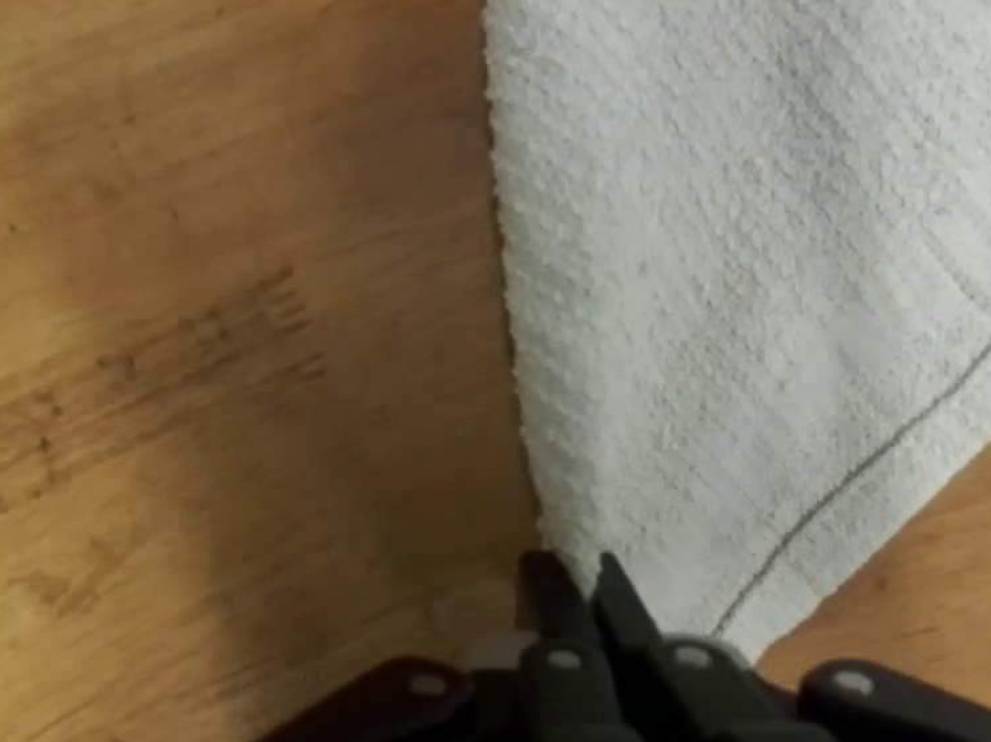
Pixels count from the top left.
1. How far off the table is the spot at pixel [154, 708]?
0mm
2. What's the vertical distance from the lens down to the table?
193mm
